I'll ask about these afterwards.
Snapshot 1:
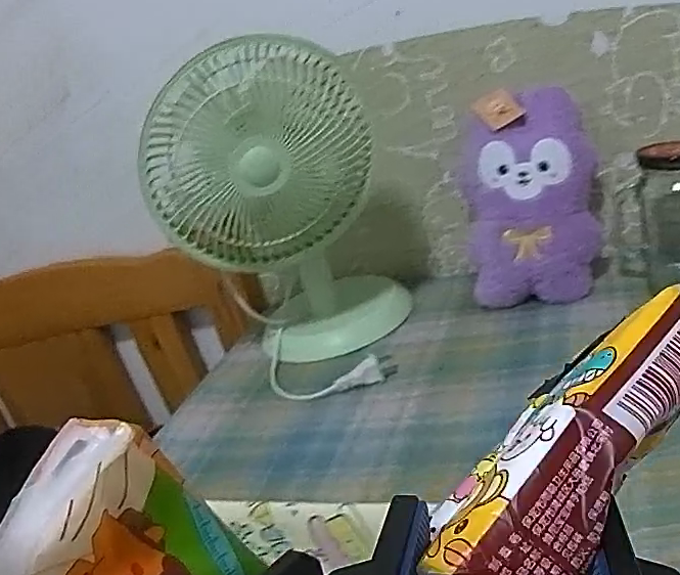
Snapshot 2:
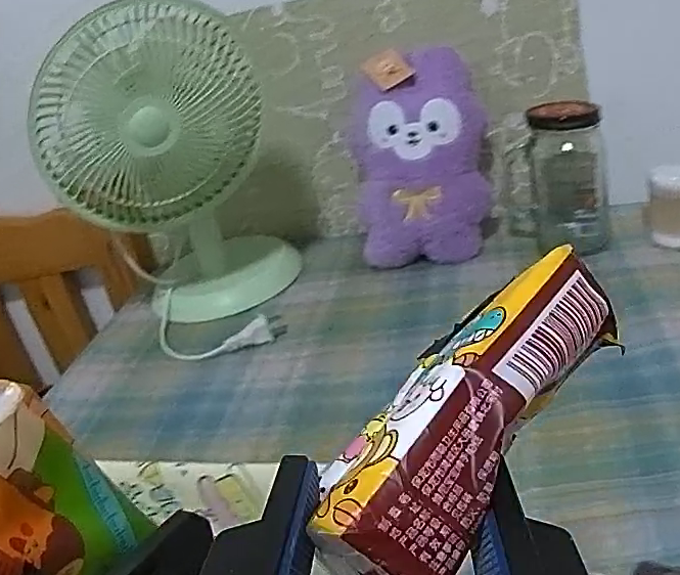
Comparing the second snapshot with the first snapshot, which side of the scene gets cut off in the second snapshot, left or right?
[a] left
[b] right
a

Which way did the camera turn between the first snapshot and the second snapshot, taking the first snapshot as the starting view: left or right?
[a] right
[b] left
a

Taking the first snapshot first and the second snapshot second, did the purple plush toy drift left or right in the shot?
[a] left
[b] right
a

